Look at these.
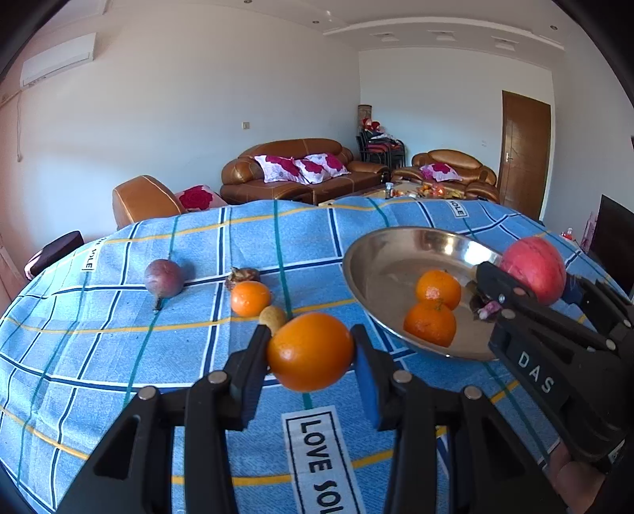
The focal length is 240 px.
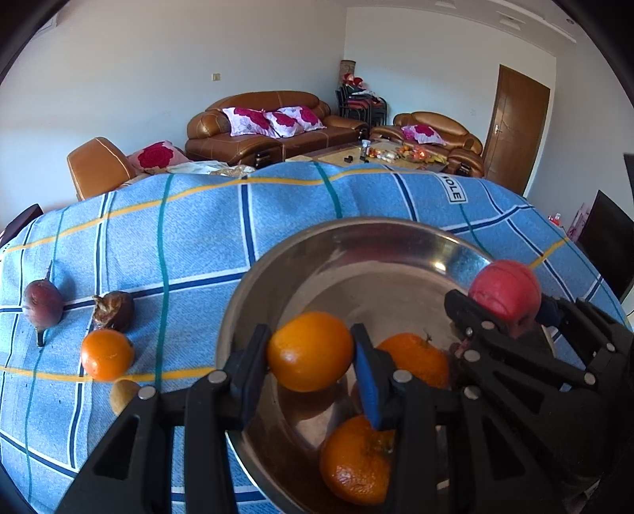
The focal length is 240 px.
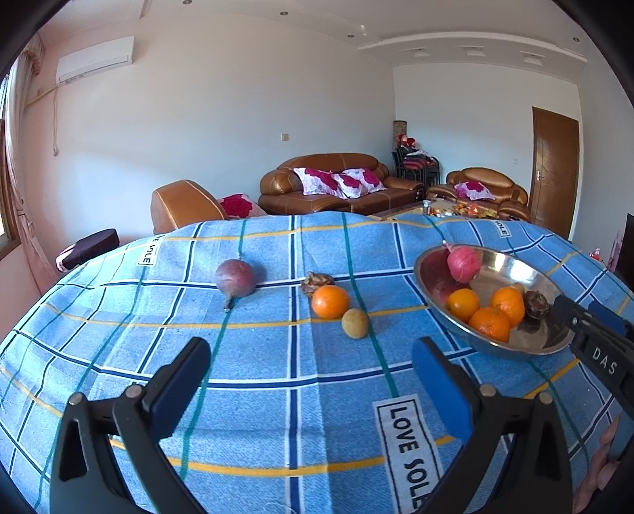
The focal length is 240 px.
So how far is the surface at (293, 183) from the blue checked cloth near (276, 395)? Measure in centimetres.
Approximately 244.1cm
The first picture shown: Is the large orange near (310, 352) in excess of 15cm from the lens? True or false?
False
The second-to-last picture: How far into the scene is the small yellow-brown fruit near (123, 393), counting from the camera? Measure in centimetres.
Approximately 9.5cm
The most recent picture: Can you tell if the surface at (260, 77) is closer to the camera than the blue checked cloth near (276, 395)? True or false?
False
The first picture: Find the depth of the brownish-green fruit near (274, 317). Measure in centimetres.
Approximately 20.9cm
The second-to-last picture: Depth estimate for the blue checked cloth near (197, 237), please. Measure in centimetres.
Approximately 18.4cm
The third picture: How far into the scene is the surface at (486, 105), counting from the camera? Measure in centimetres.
Approximately 240.7cm
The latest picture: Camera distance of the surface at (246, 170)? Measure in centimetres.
Approximately 243.0cm
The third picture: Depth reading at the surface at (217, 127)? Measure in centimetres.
Approximately 204.5cm
